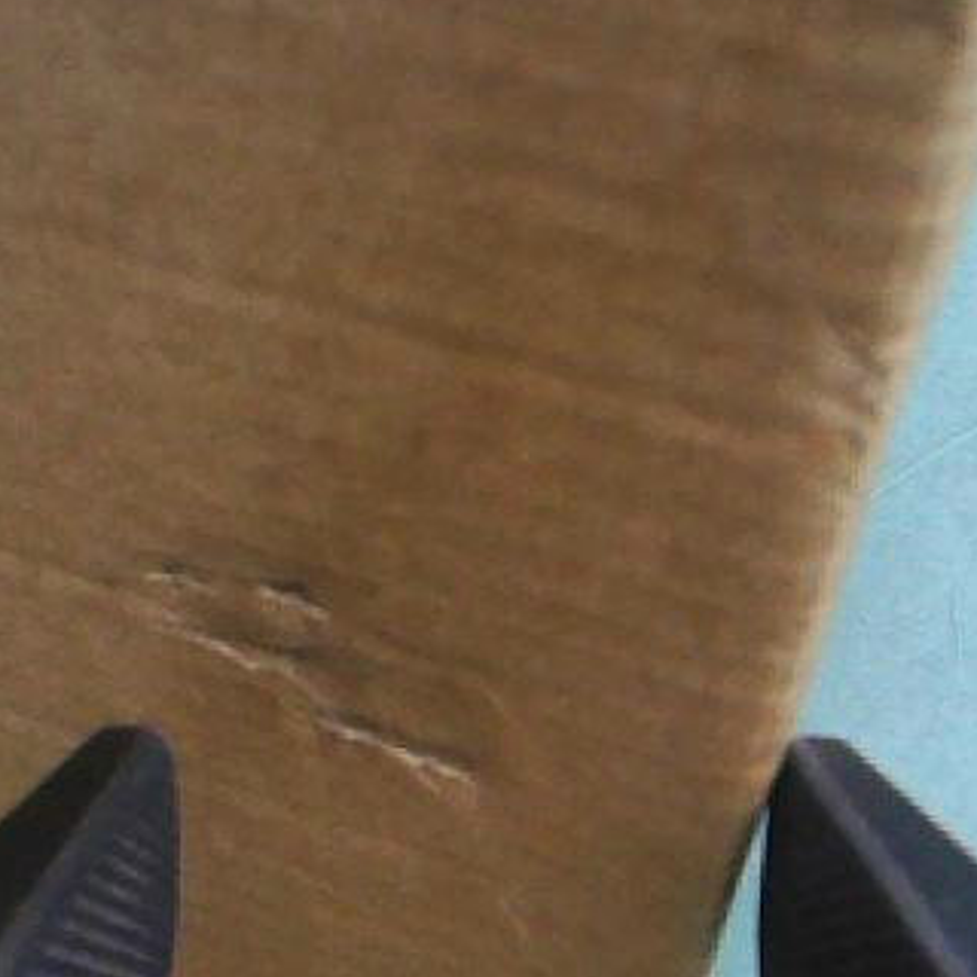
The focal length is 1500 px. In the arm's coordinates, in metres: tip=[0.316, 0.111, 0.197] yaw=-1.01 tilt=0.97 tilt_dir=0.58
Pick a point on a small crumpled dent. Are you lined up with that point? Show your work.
Small crumpled dent: pixel (285, 648)
Going straight down, the gripper lands at: (468, 873)
Error right in the picture ≈ -0.015 m
Error up in the picture ≈ 0.013 m
Picture right, in the arm's axes = (cos(yaw), sin(yaw)) = (cos(-1.01), sin(-1.01)) = (0.532, -0.847)
Picture up, in the arm's axes = (-sin(yaw), cos(yaw)) = (0.847, 0.532)
Move = error right * picture right + error up * picture up = -0.015 * (0.532, -0.847) + 0.013 * (0.847, 0.532) = (0.003, 0.020) m
Goal = tip + move = (0.316, 0.111) + (0.003, 0.020) = (0.319, 0.131) m
Length of the move = sqrt(0.003^2 + 0.020^2) = 0.02022 m
Lined up (within 0.02 m)? 0.02022 >= 0.02, so no
